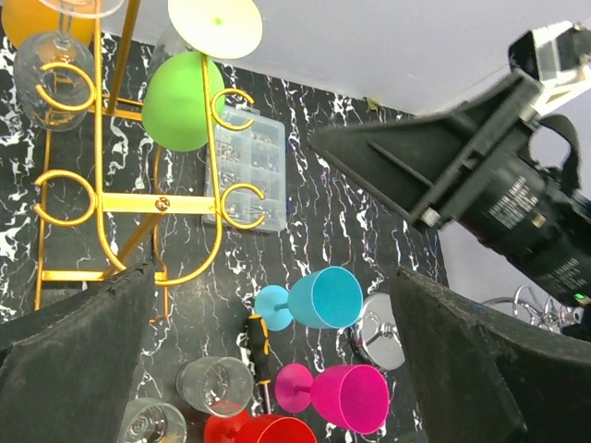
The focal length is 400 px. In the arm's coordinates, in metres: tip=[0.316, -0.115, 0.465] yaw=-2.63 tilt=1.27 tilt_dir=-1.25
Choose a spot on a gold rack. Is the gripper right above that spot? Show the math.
Gold rack: pixel (155, 205)
Spot straight below the gripper: (92, 337)
Offset right in the picture ~ -0.017 m, ignoring height (the point only appears right of the landing spot because of the viewpoint)
Offset up in the picture ~ 0.064 m
Picture right, in the arm's axes = (cos(yaw), sin(yaw)) = (cos(-2.63), sin(-2.63)) = (-0.872, -0.490)
Picture up, in the arm's axes = (-sin(yaw), cos(yaw)) = (0.490, -0.872)
Move = offset right * picture right + offset up * picture up = -0.017 * (-0.872, -0.490) + 0.064 * (0.490, -0.872) = (0.046, -0.047) m
Goal = tip + move = (0.316, -0.115) + (0.046, -0.047) = (0.362, -0.162) m
Length of the move = sqrt(0.046**2 + (-0.047)**2) = 0.066 m
Lined up (within 0.02 m)? 0.066 >= 0.02, so no
